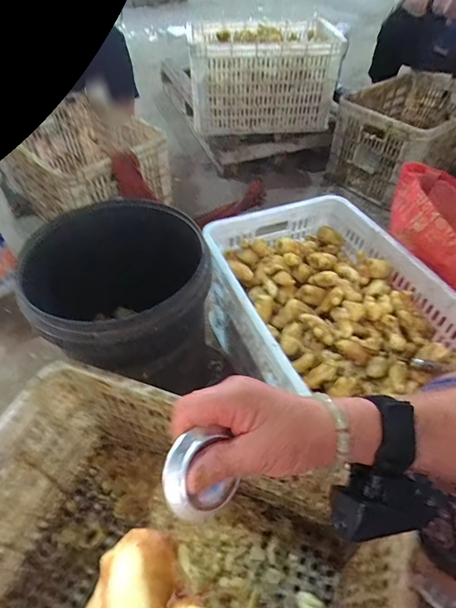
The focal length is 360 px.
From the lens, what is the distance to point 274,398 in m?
0.25

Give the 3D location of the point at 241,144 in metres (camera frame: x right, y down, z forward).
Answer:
(0.051, -0.588, 1.333)

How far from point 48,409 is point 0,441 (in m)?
0.08

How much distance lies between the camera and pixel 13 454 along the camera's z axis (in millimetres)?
510

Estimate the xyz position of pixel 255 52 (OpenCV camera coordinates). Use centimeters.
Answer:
(8.6, -77.1, 111.3)

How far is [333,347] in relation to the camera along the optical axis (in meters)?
0.65

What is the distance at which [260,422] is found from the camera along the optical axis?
9.46 inches

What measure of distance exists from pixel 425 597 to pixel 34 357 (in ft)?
2.92

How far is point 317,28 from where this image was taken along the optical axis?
1239mm

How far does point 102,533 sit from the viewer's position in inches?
24.68

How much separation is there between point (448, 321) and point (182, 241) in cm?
51.2

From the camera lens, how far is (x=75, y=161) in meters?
1.34

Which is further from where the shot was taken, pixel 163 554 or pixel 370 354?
pixel 370 354

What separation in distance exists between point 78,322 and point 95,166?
59.0 centimetres

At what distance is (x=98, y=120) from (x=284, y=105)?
0.66 m

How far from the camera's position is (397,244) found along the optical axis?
29.14 inches

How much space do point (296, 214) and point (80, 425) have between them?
0.63 meters

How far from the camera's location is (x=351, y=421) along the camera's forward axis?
10.27 inches

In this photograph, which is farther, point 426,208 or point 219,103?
point 219,103

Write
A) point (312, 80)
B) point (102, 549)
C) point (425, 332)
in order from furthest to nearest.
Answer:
point (312, 80), point (425, 332), point (102, 549)

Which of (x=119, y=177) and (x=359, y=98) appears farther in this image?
(x=359, y=98)

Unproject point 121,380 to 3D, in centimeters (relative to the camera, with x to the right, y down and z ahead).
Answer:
(-15.4, 11.1, 52.8)

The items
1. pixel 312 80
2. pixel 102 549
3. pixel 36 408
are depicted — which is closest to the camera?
pixel 36 408
